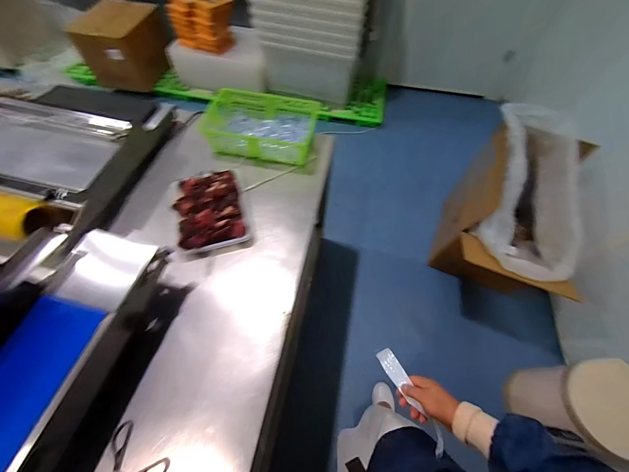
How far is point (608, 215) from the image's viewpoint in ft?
3.999

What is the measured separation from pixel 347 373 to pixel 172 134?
3.852 feet

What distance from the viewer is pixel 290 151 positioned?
32.82 inches

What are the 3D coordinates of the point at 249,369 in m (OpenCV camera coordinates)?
(-0.143, 0.293, 0.595)

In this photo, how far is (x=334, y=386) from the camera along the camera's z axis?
3.850 ft

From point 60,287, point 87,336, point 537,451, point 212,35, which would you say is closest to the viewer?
point 537,451

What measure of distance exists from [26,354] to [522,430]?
777 millimetres

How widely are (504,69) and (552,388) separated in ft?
6.330

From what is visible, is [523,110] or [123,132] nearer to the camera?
[123,132]

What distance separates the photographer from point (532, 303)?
1.289 meters

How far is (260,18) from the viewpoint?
1511 mm

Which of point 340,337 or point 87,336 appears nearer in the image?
point 87,336

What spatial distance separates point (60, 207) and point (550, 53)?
250.3 centimetres

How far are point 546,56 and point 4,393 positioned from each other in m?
2.655

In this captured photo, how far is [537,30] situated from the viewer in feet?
5.190

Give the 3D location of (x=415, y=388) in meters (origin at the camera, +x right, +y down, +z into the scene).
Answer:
(0.188, 0.285, 0.506)

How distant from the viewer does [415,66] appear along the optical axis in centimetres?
197.2

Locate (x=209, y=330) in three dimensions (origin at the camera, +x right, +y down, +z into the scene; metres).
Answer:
(-0.243, 0.218, 0.628)

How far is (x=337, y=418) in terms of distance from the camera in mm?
1119

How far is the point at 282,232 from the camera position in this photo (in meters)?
0.752

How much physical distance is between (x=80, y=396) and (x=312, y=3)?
183.8 cm

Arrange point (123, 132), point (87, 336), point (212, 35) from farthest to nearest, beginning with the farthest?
point (212, 35), point (123, 132), point (87, 336)

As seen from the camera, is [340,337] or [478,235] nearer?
[478,235]
